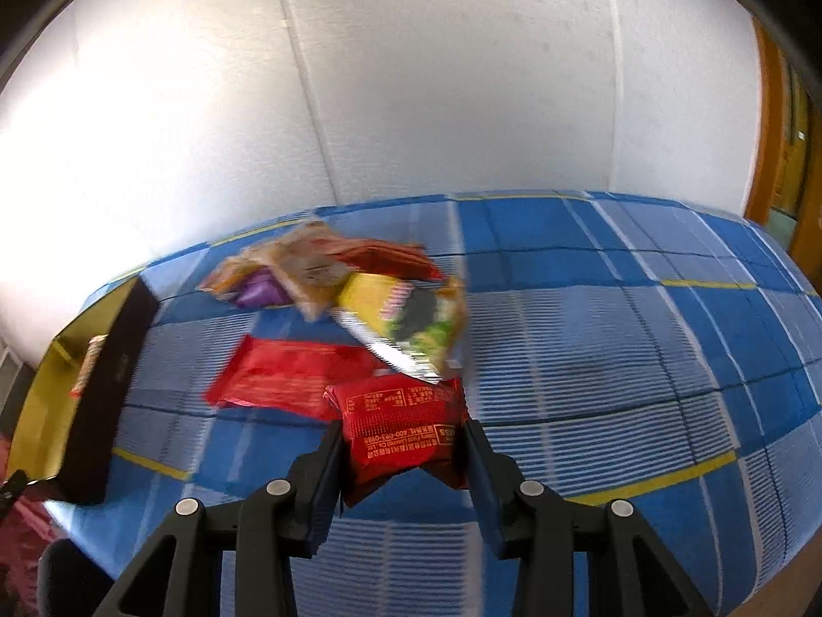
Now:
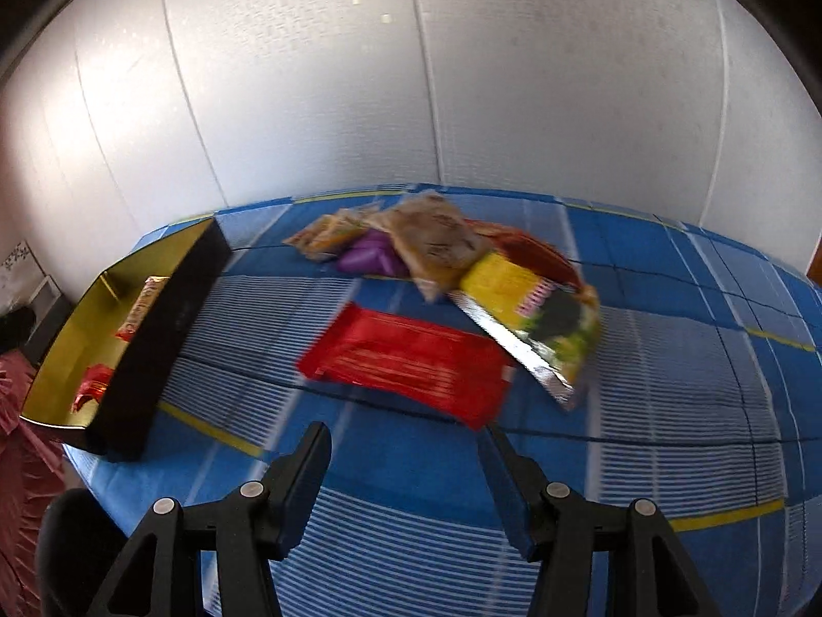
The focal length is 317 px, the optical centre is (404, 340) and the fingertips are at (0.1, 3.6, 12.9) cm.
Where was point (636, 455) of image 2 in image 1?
[522, 435]
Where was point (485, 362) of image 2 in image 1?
[355, 369]
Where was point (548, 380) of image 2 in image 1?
[416, 375]
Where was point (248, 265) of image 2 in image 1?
[173, 314]
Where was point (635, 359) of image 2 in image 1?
[518, 338]
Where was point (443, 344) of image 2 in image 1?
[316, 359]
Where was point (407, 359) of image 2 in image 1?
[287, 377]
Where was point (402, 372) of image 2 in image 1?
[284, 389]
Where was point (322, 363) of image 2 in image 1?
[224, 392]
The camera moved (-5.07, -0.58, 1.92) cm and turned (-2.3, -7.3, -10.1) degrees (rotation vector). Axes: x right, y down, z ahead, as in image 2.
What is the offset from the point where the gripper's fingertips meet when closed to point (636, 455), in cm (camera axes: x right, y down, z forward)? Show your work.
In image 1: (522, 435)
Lens distortion: too large to triangulate
Depth by eye ~ 12.4 cm
Right of the camera ~ 12.1 cm
Down from the camera ~ 6.0 cm
Offset = (right, down, depth) - fingertips = (12.1, 6.0, 12.4) - (0.1, 3.6, 12.9) = (12.0, 2.4, -0.5) cm
Would the fingertips close on that exact spot? no
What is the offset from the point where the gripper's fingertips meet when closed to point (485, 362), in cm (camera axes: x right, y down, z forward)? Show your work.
In image 1: (355, 369)
Lens distortion: small
With the camera's turn undone = (355, 369) rotated by (2.3, 7.3, 10.1) degrees = (393, 351)
Parallax in x = 393 - 485 = -92 px
Pixels from centre = 393 - 404 = -11 px
Depth = (focal length * move right - pixels from centre * move ahead) / parallax = (317 * (-5.07) - (-11) * 1.92) / (-92) = (-1607.19 - (-21.12)) / (-92) = -1586.07 / (-92) = 17.2 cm
Right of the camera = (x - centre x) * depth / focal length = (485 - 404) * 17.2 / 317 = 4.4 cm
Down from the camera = (y - centre y) * depth / focal length = (362 - 340) * 17.2 / 317 = 1.2 cm
Offset = (right, down, depth) - fingertips = (4.4, 1.2, 17.2) - (0.1, 3.6, 12.9) = (4.3, -2.4, 4.3) cm
Would the fingertips close on that exact spot? no
